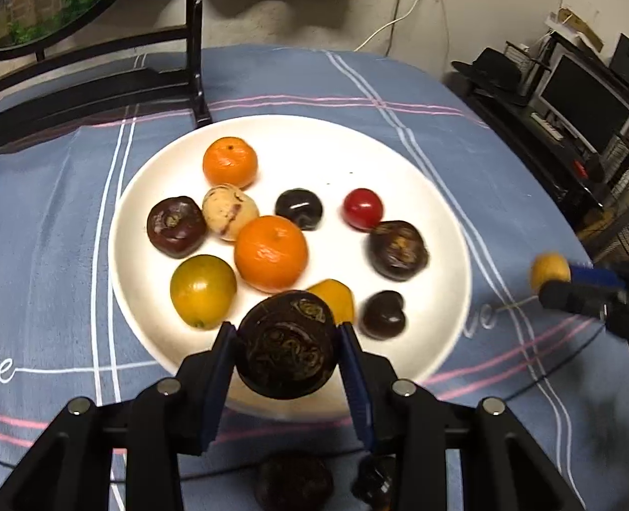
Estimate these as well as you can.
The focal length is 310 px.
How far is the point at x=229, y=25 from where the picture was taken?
72.4 centimetres
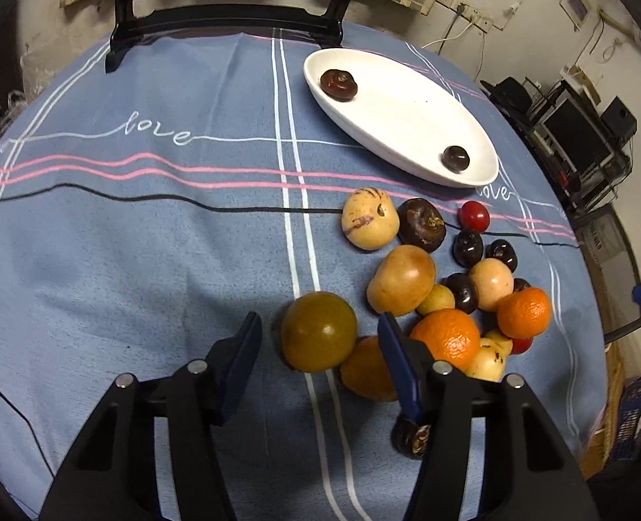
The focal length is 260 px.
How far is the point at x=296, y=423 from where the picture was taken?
11.7 centimetres
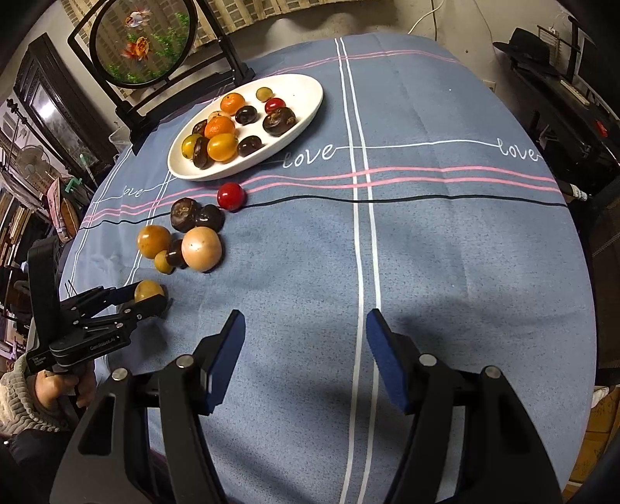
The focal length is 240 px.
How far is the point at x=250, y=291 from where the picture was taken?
20.1 centimetres
